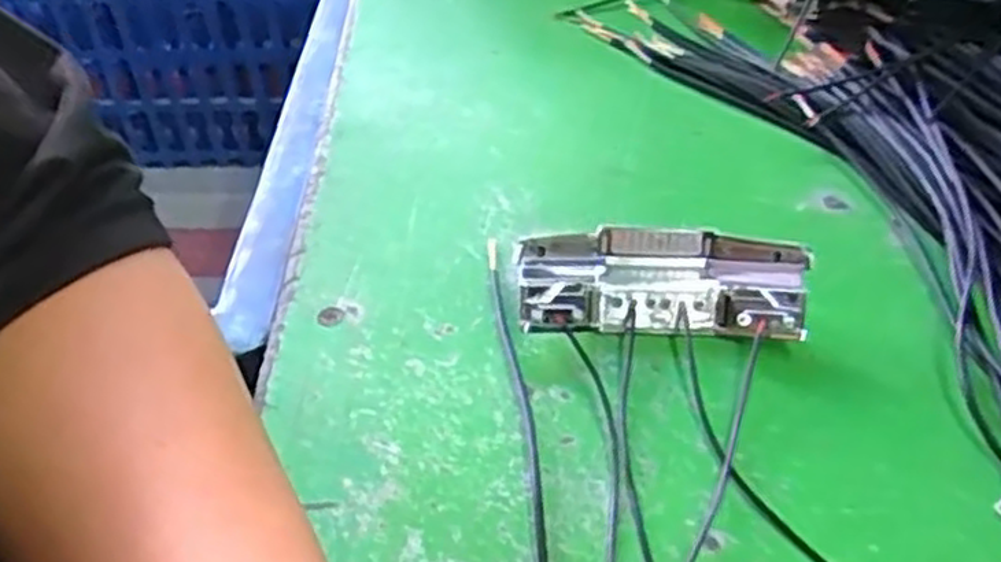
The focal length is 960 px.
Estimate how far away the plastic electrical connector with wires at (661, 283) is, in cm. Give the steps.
Endpoints: (516, 277), (806, 289)
Physical span ≈ 10.2 cm
Span in the image = √((806 - 516)² + (289 - 277)²) = 290 px
Distance = focal length × physical span / span in the image = 960 × 10.2 / 290 = 33.8 cm
